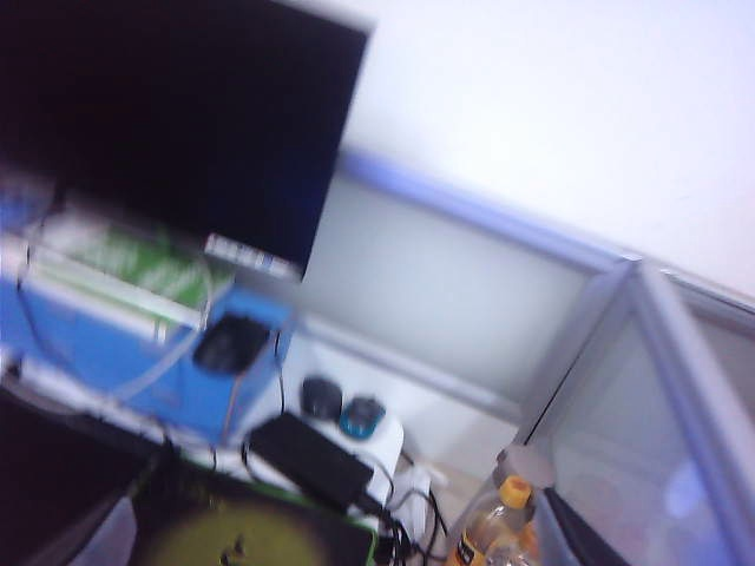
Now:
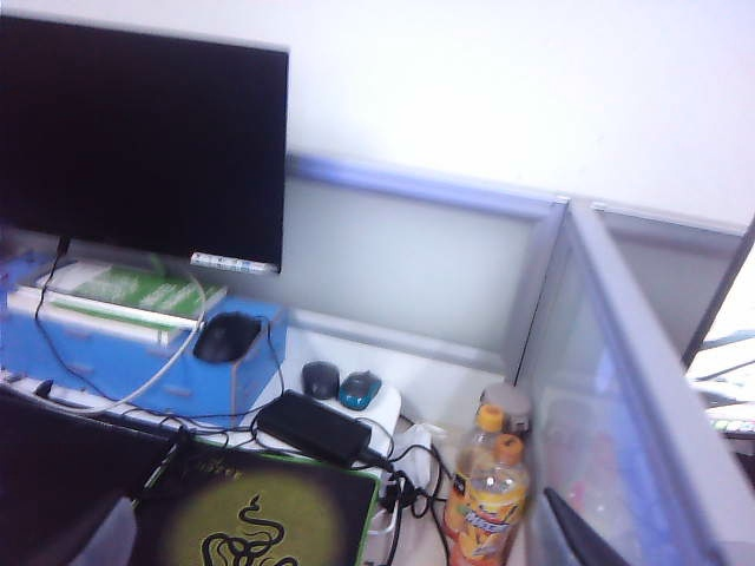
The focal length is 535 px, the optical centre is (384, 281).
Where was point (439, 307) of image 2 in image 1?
[465, 343]
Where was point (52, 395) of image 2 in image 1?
[23, 378]
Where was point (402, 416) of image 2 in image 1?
[402, 453]
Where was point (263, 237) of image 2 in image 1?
[294, 236]
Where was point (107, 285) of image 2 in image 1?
[103, 251]
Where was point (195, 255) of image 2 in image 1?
[211, 238]
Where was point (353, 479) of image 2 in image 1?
[349, 529]
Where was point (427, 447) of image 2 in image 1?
[426, 494]
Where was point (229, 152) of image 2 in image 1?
[274, 137]
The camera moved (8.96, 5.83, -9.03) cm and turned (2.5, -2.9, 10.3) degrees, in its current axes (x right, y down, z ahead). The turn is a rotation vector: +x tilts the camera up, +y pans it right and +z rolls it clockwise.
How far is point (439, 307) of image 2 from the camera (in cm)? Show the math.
Same point in image 1: (465, 343)
Lens distortion: small
Corrected for the turn = (465, 343) rotated by (-2.5, 2.9, -10.3) degrees = (505, 349)
Parallax in x = 505 − 439 = 66 px
Pixels from centre = 505 − 384 = 121 px
Depth = (focal length × move right − pixels from centre × move ahead) ÷ parallax = (535 × 8.96 − 121 × (-9.03)) ÷ 66 = (4793.6 − (-1092.63)) ÷ 66 = 5886.23 ÷ 66 = 89.2 cm
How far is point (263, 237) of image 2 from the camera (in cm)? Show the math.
Same point in image 1: (294, 236)
Lens distortion: small
Corrected for the turn = (294, 236) rotated by (-2.5, 2.9, -10.3) degrees = (317, 274)
Parallax in x = 317 − 263 = 54 px
Pixels from centre = 317 − 384 = -67 px
Depth = (focal length × move right − pixels from centre × move ahead) ÷ parallax = (535 × 8.96 − (-67) × (-9.03)) ÷ 54 = (4793.6 − 605.01) ÷ 54 = 4188.59 ÷ 54 = 77.6 cm
